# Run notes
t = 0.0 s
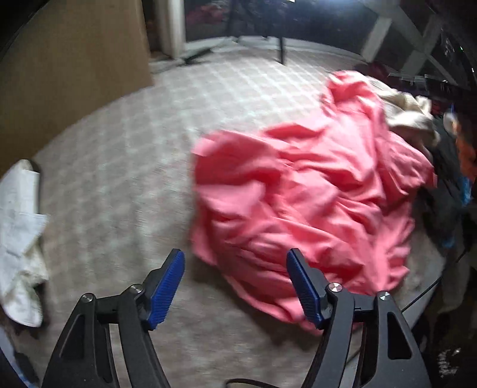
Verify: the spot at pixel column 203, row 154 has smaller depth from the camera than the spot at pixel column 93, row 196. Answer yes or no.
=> yes
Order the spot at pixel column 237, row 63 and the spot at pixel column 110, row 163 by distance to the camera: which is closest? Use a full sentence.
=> In this photo, of the spot at pixel column 237, row 63 and the spot at pixel column 110, row 163, the one closer to the camera is the spot at pixel column 110, row 163.
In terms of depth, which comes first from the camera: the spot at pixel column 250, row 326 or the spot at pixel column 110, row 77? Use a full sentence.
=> Between the spot at pixel column 110, row 77 and the spot at pixel column 250, row 326, the nearer to the camera turns out to be the spot at pixel column 250, row 326.
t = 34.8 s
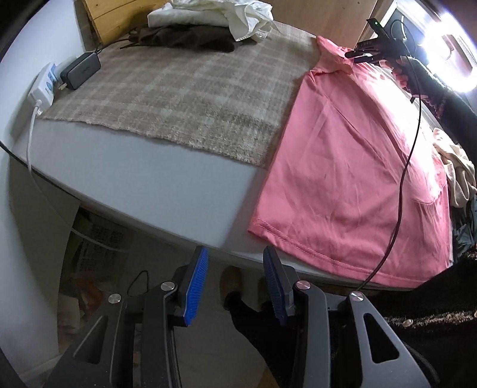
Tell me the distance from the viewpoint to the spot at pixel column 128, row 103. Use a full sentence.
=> The camera sees the spot at pixel column 128, row 103 at a depth of 171 mm.
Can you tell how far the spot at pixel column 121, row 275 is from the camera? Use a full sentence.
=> In camera coordinates, the spot at pixel column 121, row 275 has a depth of 663 mm.
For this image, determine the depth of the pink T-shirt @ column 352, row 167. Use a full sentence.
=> Seen from the camera, the pink T-shirt @ column 352, row 167 lies at a depth of 181 mm.
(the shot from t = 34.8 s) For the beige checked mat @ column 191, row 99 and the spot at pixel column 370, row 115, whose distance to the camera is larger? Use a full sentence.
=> Of the beige checked mat @ column 191, row 99 and the spot at pixel column 370, row 115, the camera is farther from the spot at pixel column 370, row 115.
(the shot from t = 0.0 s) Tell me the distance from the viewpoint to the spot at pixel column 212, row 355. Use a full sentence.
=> Looking through the camera, the spot at pixel column 212, row 355 is about 138 mm away.
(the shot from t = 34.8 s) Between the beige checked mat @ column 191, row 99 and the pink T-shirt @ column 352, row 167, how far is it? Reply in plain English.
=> Straight-line distance, the pink T-shirt @ column 352, row 167 to the beige checked mat @ column 191, row 99: 203 mm.
